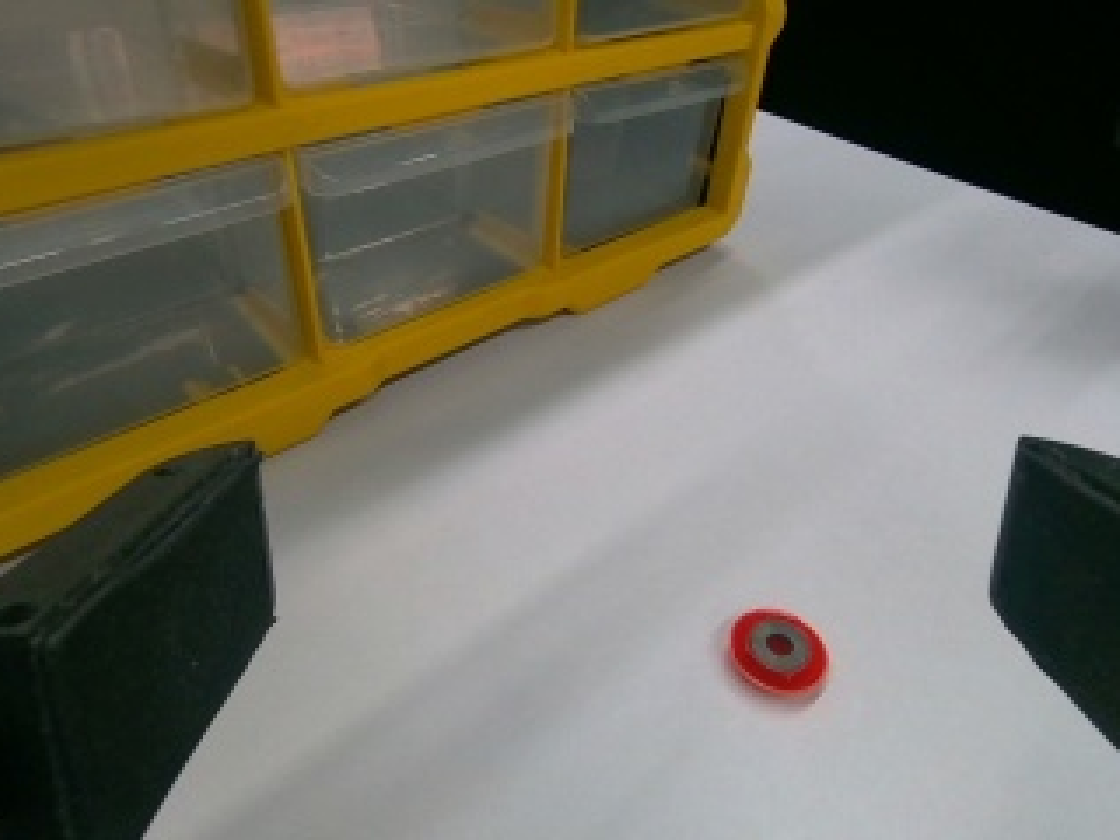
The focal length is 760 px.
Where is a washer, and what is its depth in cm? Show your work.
Position in the image: (778, 652)
Edge pixels: (729, 654), (827, 654)
Size in pixels = 827 − 729 = 98 px
Physical size ≈ 2.9 cm
Depth = focal length × physical size / size in pixels = 760 × 2.9 / 98 = 22.5 cm
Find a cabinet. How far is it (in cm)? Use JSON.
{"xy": [243, 264], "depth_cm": 25.2}
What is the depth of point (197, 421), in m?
0.261
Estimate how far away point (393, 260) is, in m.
0.294
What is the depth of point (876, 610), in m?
0.247
